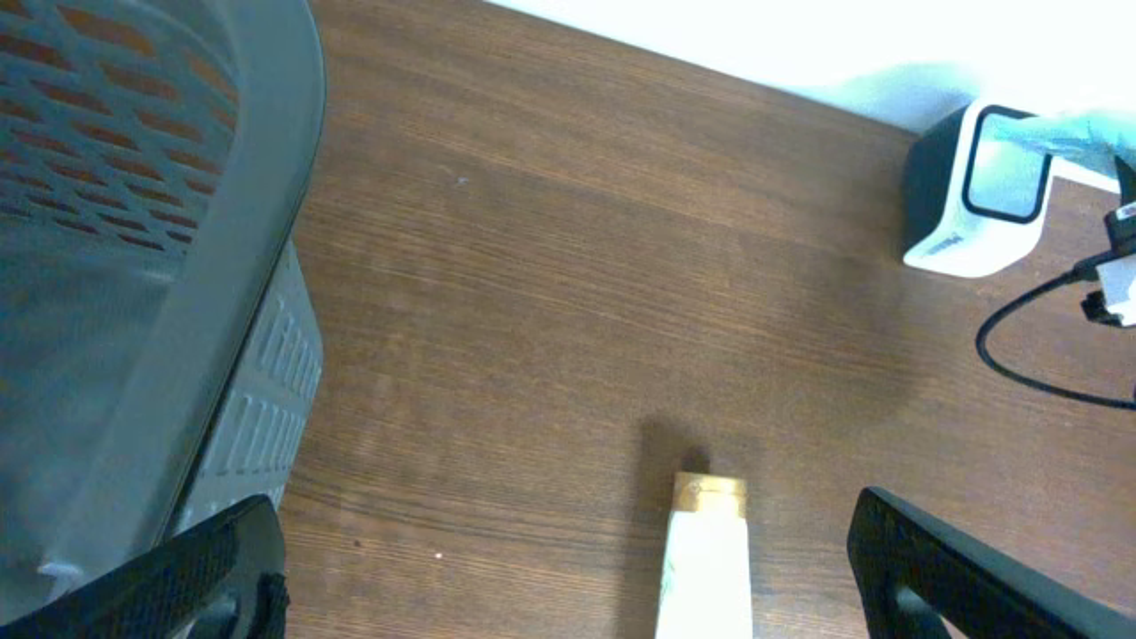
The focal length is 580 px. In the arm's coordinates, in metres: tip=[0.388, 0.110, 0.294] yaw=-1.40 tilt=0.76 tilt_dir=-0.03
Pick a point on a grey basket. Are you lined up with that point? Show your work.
Grey basket: pixel (164, 89)
Spot straight below the gripper: (482, 498)
Offset right in the image ≈ -0.132 m
Offset up in the image ≈ 0.142 m
Image right, in the arm's axes = (cos(yaw), sin(yaw)) = (cos(-1.40), sin(-1.40)) = (0.170, -0.985)
Image up, in the arm's axes = (-sin(yaw), cos(yaw)) = (0.985, 0.170)
Move = offset right × image right + offset up × image up = -0.132 × (0.170, -0.985) + 0.142 × (0.985, 0.170) = (0.117, 0.154) m
Target = tip + move = (0.388, 0.110) + (0.117, 0.154) = (0.505, 0.264) m
Distance to move = √(0.117² + 0.154²) = 0.193 m
Lined up (within 0.02 m)? 0.193 ≥ 0.02, so no
